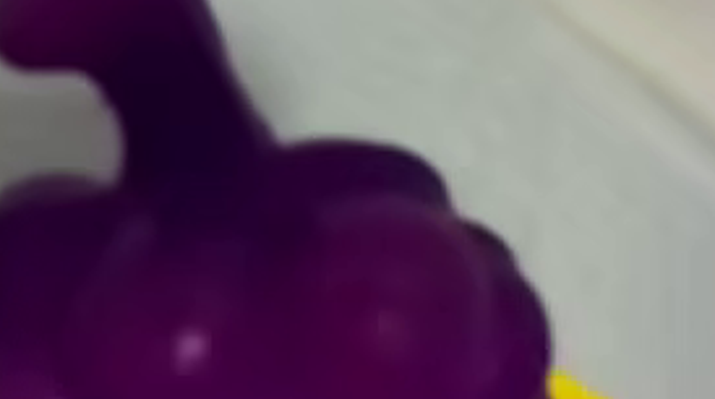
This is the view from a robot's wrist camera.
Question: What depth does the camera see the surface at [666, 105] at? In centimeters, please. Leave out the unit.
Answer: 44.6

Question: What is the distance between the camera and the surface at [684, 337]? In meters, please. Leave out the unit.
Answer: 0.433

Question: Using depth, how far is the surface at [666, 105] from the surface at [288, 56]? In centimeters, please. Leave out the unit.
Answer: 17.9

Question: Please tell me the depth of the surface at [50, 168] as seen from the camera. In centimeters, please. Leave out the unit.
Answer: 34.2

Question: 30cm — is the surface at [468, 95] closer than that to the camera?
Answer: nope

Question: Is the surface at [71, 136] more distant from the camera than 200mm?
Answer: yep

